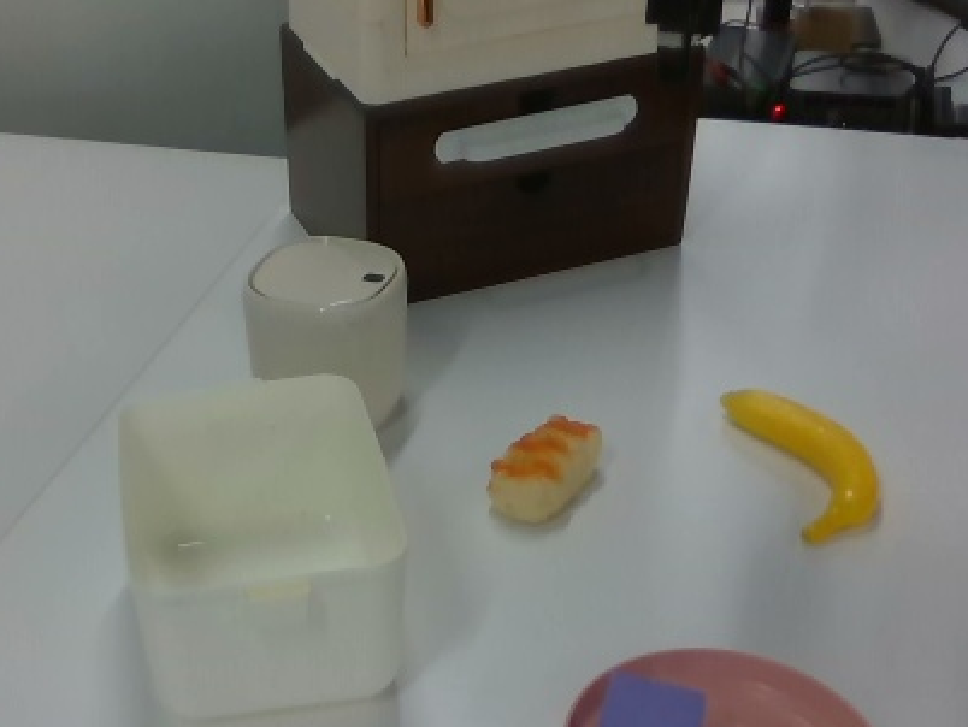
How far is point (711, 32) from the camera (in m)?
1.051
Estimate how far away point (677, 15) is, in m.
0.937
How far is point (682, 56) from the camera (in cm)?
97.6
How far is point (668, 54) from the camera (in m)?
0.972
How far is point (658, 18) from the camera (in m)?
0.944
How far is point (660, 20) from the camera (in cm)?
94.4
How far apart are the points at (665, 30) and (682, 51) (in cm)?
2.2
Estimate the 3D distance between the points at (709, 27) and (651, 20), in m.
0.127
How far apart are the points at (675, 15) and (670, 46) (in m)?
0.032
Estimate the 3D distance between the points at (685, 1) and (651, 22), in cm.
2.5
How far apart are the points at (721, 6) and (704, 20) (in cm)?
1.6
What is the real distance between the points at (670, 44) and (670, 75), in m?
0.021
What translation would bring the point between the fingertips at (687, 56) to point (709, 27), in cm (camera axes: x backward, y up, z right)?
-2.6, 2.8, 2.3
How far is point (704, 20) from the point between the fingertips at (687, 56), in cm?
4.5
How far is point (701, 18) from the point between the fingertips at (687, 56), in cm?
4.6
